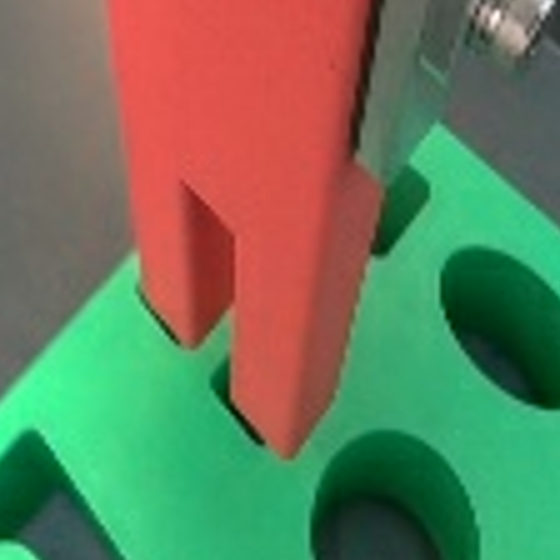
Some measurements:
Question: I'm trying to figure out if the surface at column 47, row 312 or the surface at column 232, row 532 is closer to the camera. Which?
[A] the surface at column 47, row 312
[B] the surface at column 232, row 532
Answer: [B] the surface at column 232, row 532

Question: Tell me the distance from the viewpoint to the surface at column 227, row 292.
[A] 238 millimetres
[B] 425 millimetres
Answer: [A] 238 millimetres

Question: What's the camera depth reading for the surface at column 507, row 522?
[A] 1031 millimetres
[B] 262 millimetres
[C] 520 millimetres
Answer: [B] 262 millimetres

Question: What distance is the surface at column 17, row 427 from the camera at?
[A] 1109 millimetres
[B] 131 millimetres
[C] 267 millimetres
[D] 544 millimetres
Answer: [C] 267 millimetres

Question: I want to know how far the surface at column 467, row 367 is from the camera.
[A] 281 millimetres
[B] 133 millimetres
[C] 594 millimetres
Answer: [A] 281 millimetres

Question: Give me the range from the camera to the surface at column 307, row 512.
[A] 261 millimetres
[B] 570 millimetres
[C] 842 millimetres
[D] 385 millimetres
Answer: [A] 261 millimetres

